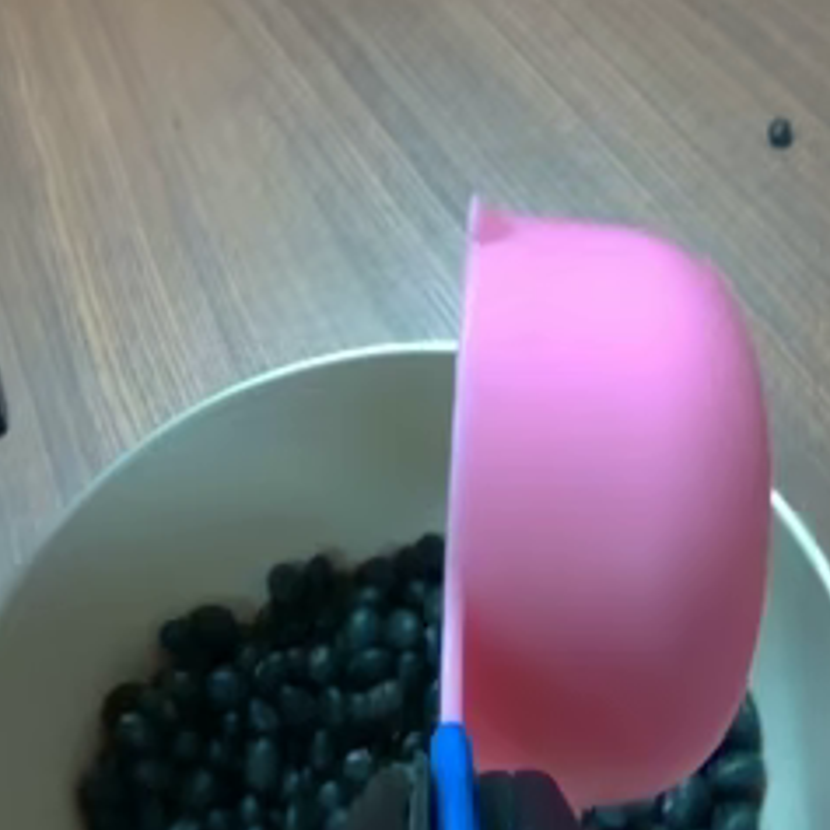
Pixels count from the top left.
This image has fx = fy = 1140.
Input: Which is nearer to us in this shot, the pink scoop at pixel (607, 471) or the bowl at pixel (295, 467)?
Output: pink scoop
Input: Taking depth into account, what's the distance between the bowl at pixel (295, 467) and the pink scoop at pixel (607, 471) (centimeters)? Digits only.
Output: 14.8
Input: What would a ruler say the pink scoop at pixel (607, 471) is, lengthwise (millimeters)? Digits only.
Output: 68
